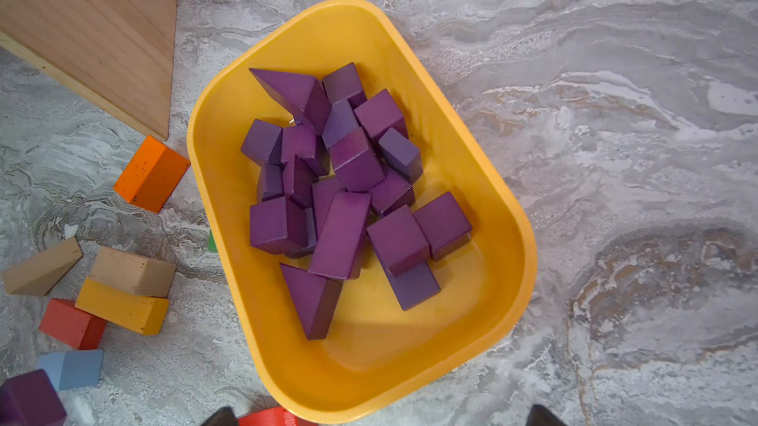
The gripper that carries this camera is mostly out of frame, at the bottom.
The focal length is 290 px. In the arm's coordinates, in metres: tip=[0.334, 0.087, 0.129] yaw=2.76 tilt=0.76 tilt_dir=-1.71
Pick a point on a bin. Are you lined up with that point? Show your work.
Bin: pixel (387, 361)
Going straight down, the gripper lands at: (402, 397)
Error right in the image ≈ -0.019 m
Error up in the image ≈ 0.013 m
Image right, in the arm's axes = (cos(yaw), sin(yaw)) = (cos(2.76), sin(2.76)) = (-0.928, 0.372)
Image up, in the arm's axes = (-sin(yaw), cos(yaw)) = (-0.372, -0.928)
Move = error right × image right + error up × image up = -0.019 × (-0.928, 0.372) + 0.013 × (-0.372, -0.928) = (0.013, -0.019) m
Target = tip + move = (0.334, 0.087) + (0.013, -0.019) = (0.347, 0.068) m
Length of the move = √(0.013² + (-0.019)²) = 0.023 m
Lined up (within 0.02 m)? 0.023 ≥ 0.02, so no
